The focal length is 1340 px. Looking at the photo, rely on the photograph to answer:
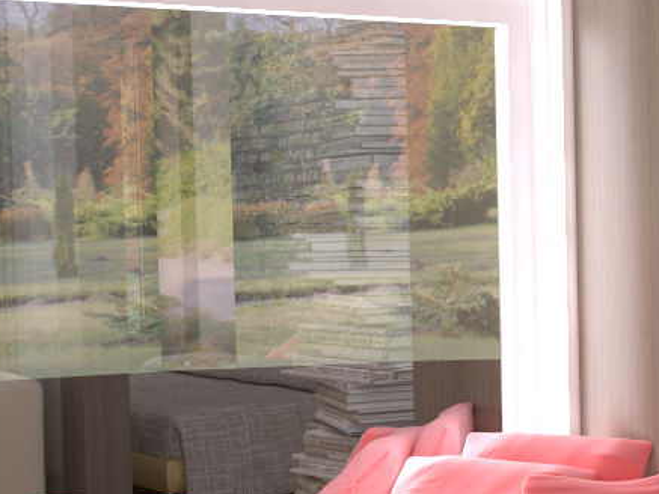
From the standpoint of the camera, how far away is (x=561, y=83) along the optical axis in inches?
118

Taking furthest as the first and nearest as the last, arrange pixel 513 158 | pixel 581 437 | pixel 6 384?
pixel 513 158 > pixel 581 437 > pixel 6 384

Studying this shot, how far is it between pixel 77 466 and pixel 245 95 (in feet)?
2.72

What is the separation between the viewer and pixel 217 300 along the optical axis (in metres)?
2.80

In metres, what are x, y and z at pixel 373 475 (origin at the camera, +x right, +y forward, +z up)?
(0.10, 2.94, -0.50)

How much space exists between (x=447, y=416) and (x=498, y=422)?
14 cm

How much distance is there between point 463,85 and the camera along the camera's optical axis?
3030mm

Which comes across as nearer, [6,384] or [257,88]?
[6,384]

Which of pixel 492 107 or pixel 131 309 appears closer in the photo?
pixel 131 309

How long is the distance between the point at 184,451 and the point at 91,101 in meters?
0.73

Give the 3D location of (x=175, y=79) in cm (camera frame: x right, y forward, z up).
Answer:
(-31, 276, 34)

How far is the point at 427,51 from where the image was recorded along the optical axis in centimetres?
299

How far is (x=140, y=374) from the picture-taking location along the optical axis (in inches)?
108

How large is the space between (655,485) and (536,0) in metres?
1.14

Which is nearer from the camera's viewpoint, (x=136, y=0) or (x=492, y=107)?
(x=136, y=0)

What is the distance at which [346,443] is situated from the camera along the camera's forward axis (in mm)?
2917

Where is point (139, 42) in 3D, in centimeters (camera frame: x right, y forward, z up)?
(-38, 273, 41)

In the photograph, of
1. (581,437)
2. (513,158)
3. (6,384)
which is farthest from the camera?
(513,158)

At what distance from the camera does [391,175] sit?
9.71 ft

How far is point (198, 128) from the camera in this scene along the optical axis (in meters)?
2.78

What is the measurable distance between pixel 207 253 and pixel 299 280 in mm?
213

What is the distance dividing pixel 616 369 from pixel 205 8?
1.17m

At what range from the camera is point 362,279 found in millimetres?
2932
